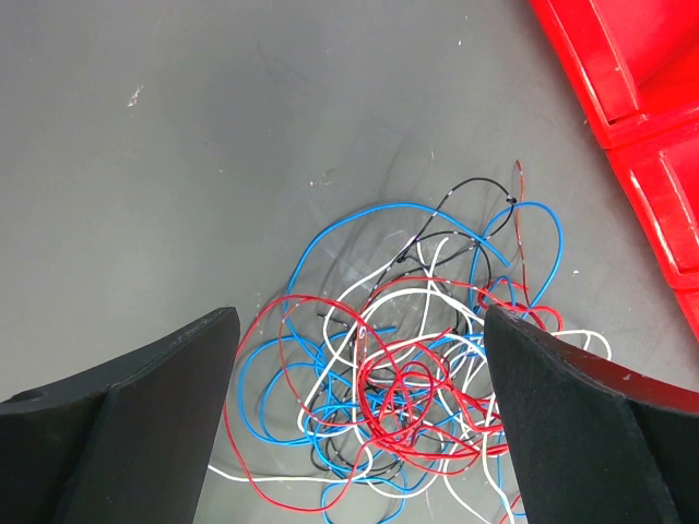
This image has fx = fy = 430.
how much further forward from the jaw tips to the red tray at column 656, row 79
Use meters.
Approximately 0.20 meters.

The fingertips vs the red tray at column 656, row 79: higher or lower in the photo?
Lower.

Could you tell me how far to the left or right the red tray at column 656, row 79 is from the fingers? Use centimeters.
20 centimeters to the right.

